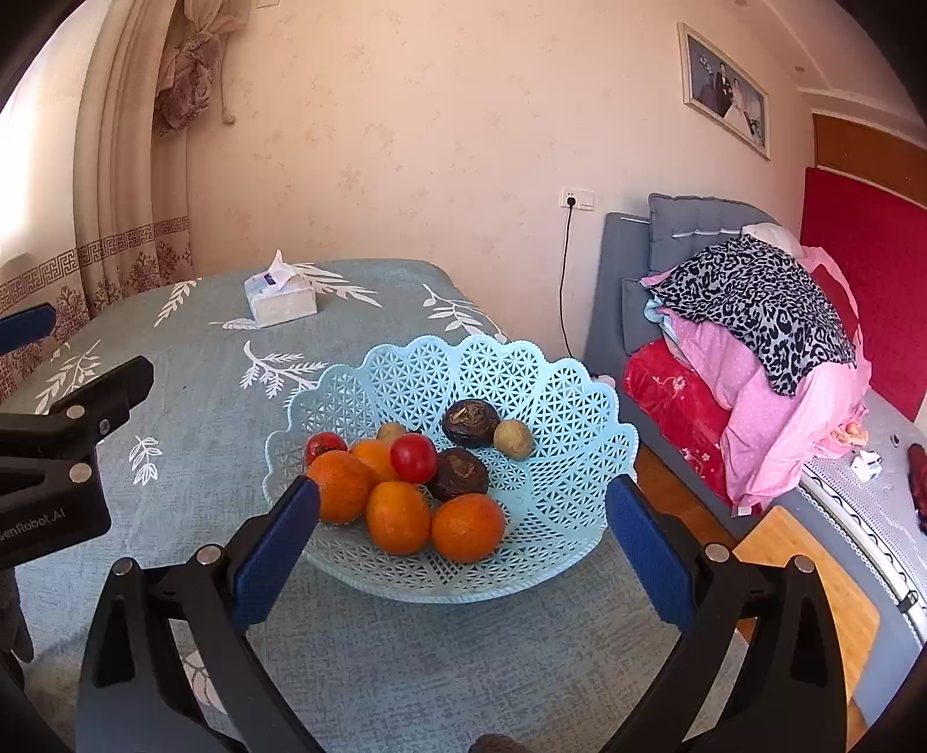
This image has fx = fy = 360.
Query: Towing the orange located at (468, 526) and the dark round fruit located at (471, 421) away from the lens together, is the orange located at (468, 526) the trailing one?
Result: yes
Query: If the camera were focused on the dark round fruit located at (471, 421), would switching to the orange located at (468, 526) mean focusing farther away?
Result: no
